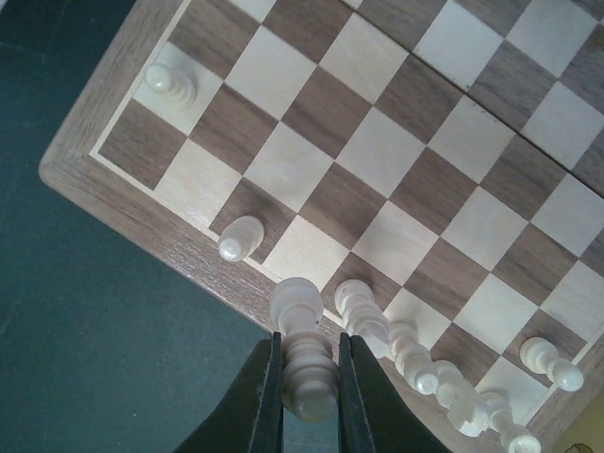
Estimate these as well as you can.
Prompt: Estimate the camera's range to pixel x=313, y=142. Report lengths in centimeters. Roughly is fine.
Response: 17cm

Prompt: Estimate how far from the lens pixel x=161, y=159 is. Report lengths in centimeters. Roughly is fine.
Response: 17cm

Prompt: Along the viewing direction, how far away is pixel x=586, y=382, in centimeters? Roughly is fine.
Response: 18cm

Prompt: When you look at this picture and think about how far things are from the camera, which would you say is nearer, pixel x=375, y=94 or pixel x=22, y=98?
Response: pixel x=375, y=94

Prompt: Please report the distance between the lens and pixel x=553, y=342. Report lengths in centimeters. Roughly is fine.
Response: 18cm

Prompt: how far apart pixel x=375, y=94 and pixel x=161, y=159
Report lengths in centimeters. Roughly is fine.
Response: 10cm

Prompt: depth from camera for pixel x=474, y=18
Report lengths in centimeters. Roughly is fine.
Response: 16cm

